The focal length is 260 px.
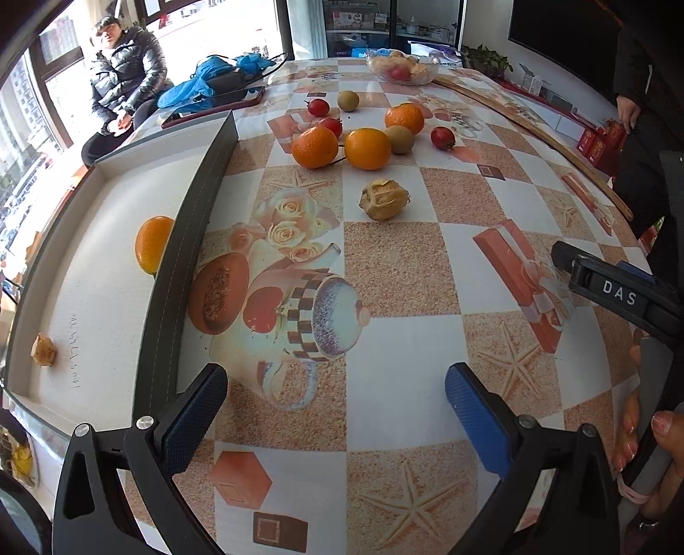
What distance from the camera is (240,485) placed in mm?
92

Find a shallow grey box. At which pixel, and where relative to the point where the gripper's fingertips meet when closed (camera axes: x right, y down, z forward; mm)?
[187, 238], offset (-89, -66, 8)

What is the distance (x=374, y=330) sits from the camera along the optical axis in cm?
12.9

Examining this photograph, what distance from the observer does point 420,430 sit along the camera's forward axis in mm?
104

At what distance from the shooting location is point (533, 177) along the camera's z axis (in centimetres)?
19.5

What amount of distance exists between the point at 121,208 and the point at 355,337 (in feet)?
0.84

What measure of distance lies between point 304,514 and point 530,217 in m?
0.25

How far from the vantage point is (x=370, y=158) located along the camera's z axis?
17.3 cm

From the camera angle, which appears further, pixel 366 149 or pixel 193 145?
pixel 193 145

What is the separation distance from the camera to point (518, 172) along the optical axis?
0.647 ft

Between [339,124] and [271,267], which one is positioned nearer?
[271,267]

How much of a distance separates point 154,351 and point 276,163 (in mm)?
171

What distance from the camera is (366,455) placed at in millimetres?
100

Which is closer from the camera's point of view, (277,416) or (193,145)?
(277,416)

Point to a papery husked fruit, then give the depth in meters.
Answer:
(383, 199), 0.145 meters

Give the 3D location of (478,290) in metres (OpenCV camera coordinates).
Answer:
(0.083, -0.001, 0.138)

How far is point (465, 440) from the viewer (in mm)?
99

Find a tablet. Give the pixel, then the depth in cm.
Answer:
(213, 102), 29.4 cm

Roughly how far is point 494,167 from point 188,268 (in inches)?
10.62

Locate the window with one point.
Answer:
(60,36)

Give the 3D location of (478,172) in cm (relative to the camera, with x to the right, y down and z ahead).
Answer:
(12.8, -10.7, 19.3)
